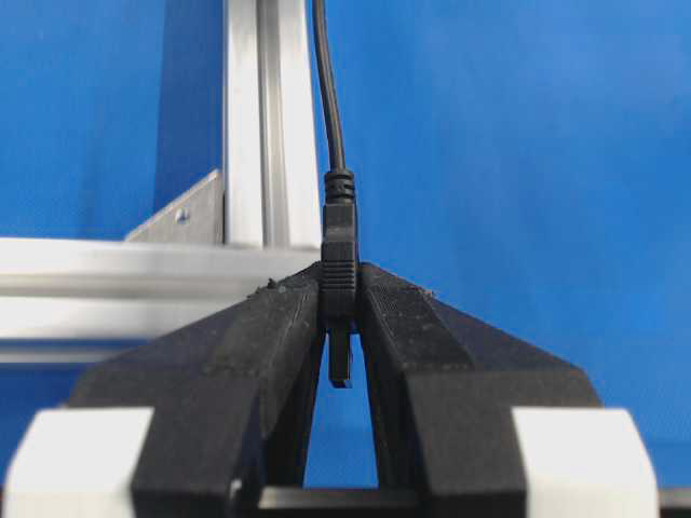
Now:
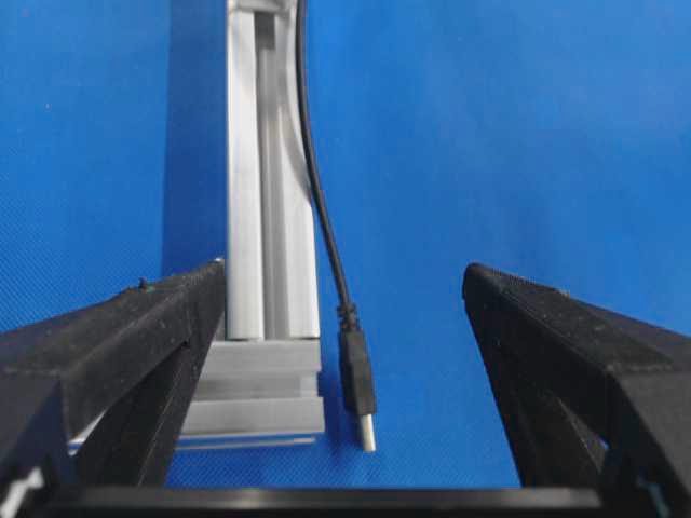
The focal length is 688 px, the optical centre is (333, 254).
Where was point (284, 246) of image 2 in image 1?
[284, 162]
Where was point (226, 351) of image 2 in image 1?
[226, 257]
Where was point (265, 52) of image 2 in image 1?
out of view
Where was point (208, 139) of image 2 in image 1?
[204, 74]
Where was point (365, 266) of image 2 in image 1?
[363, 199]
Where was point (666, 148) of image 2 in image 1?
[655, 106]
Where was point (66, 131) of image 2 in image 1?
[58, 59]
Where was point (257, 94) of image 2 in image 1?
[255, 21]
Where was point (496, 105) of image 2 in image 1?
[488, 58]
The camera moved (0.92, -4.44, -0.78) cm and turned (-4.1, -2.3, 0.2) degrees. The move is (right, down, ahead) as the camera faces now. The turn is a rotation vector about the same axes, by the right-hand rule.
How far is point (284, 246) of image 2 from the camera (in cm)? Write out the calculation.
In image 1: (284, 162)
Lens distortion: small
Corrected for the turn = (284, 162) rotated by (4.1, 2.3, -0.2) degrees = (311, 112)
Shift in y = 112 - 246 = -134 px
Pixels from centre = 112 - 254 = -142 px
Depth = (focal length * move down - pixels from centre * move ahead) / shift = (688 * (-4.44) - (-142) * (-0.78)) / (-134) = (-3054.72 - 110.76) / (-134) = -3165.48 / (-134) = 23.6 cm
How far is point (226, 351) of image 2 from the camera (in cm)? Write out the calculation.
In image 1: (226, 257)
Lens distortion: small
Corrected for the turn = (226, 257) rotated by (4.1, 2.3, -0.2) degrees = (254, 208)
Shift in y = 208 - 351 = -143 px
Pixels from centre = 208 - 254 = -46 px
Depth = (focal length * move down - pixels from centre * move ahead) / shift = (688 * (-4.44) - (-46) * (-0.78)) / (-143) = (-3054.72 - 35.88) / (-143) = -3090.6 / (-143) = 21.6 cm
